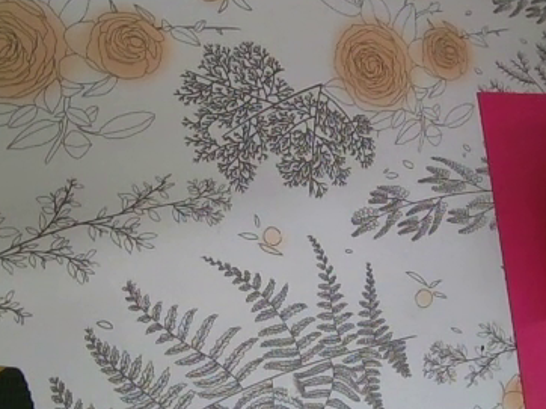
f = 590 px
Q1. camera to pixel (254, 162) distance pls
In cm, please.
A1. 23.0 centimetres

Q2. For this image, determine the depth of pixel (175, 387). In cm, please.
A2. 21.0 centimetres

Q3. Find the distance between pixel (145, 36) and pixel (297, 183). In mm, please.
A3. 81 millimetres

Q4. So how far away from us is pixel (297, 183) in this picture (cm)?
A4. 23.6 centimetres

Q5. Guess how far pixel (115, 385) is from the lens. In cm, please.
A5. 20.3 centimetres

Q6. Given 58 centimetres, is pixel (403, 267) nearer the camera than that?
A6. yes

